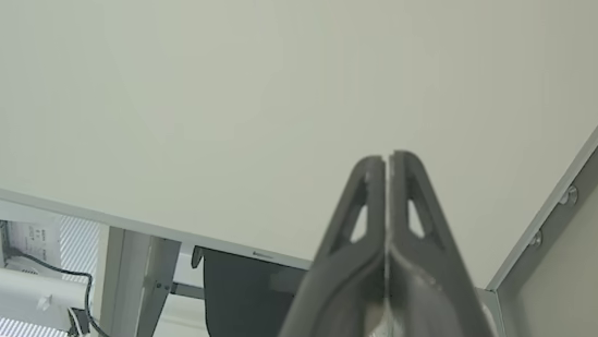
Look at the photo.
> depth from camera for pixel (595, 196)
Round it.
83 cm
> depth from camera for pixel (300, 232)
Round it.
92 cm
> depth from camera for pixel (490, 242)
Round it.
91 cm
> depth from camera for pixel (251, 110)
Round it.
78 cm
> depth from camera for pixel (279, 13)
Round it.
69 cm
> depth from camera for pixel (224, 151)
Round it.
83 cm
